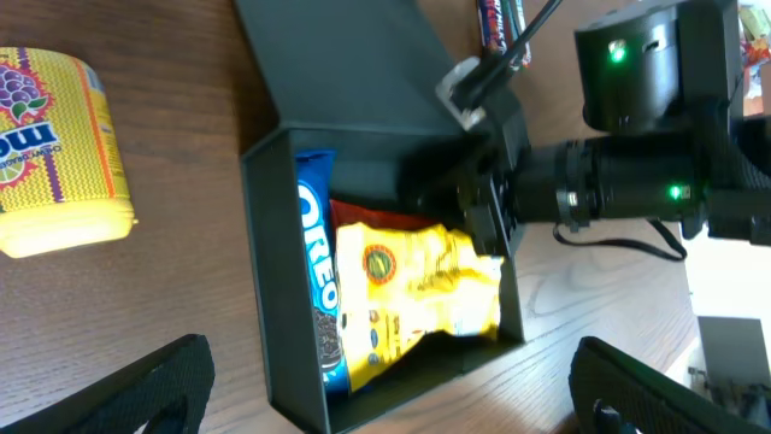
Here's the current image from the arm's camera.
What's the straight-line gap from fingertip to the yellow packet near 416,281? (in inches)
approx. 7.9 inches

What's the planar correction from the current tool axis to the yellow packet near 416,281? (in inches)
right by 0.8 inches; down by 3.9 inches

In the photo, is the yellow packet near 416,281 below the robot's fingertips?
no

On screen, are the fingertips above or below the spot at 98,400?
above

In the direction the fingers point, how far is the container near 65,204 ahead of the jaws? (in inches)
approx. 3.6 inches

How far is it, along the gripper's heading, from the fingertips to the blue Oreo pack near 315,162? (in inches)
approx. 7.7 inches

